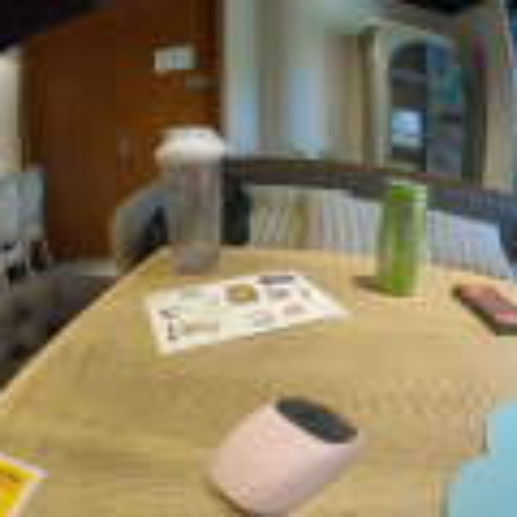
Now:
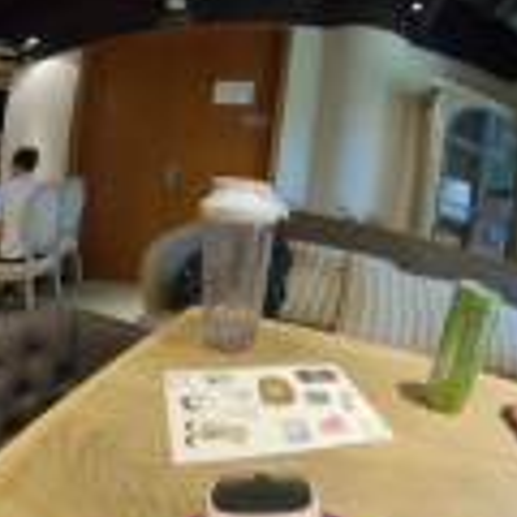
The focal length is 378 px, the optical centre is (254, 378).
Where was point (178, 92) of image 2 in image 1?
[119, 68]
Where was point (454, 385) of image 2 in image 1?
[398, 268]
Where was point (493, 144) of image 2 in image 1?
[436, 73]
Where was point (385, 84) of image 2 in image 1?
[322, 29]
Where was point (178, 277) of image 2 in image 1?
[145, 235]
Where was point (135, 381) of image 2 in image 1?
[120, 306]
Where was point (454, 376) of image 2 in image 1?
[397, 260]
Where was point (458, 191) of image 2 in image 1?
[408, 121]
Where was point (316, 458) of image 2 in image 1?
[281, 335]
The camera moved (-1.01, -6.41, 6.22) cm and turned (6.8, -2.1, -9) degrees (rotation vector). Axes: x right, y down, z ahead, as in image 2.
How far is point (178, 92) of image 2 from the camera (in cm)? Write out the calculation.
Same point in image 1: (119, 68)
Lens distortion: too large to triangulate
Depth by eye ~ 248.5 cm
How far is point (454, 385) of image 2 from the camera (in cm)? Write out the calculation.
Same point in image 1: (398, 268)
Lens distortion: too large to triangulate
Depth by eye ~ 39.5 cm
